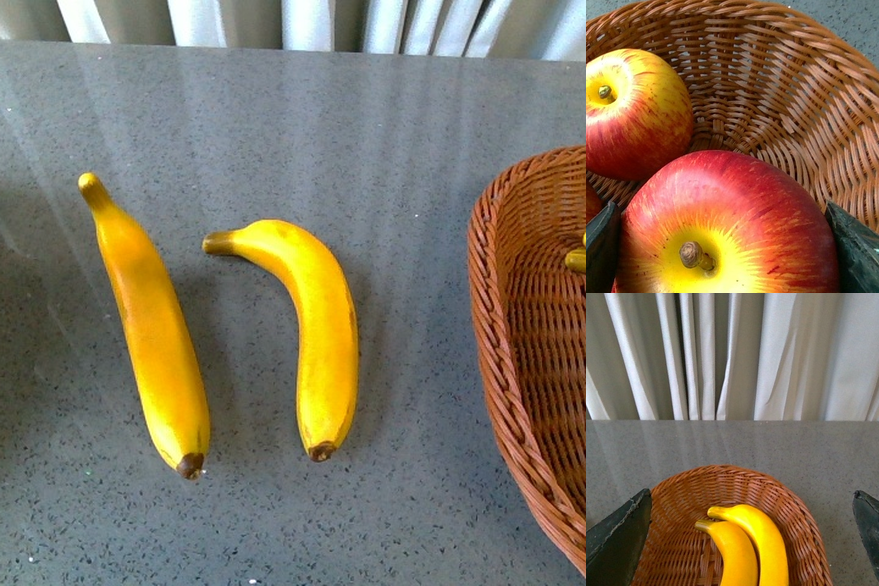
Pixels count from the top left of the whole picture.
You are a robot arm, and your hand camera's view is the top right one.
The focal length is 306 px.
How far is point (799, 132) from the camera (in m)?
0.205
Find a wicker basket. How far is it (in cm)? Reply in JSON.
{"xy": [807, 99], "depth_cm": 19.1}
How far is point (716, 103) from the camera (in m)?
0.224
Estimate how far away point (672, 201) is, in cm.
8.7
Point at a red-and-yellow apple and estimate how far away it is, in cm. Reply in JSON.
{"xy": [727, 243], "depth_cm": 8.1}
